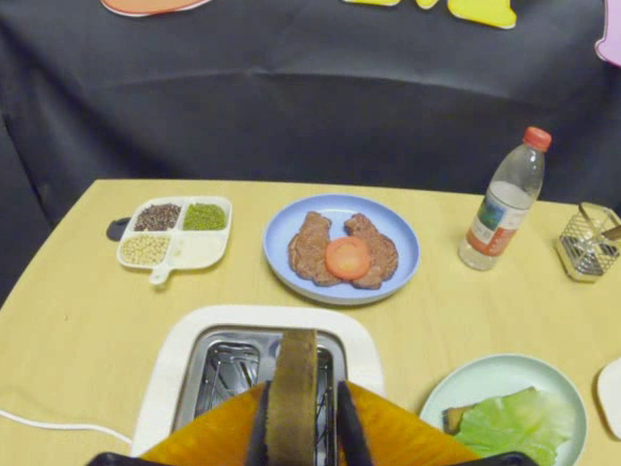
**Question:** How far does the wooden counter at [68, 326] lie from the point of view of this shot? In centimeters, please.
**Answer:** about 33.8 centimeters

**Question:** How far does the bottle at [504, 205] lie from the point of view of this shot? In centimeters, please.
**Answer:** about 37.7 centimeters

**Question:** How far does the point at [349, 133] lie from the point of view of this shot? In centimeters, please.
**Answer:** about 66.2 centimeters

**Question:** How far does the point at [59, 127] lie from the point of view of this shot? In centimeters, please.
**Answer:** about 57.0 centimeters

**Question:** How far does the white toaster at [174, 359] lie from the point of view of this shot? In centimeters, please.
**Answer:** about 16.4 centimeters

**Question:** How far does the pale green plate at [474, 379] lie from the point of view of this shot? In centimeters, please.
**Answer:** about 29.9 centimeters

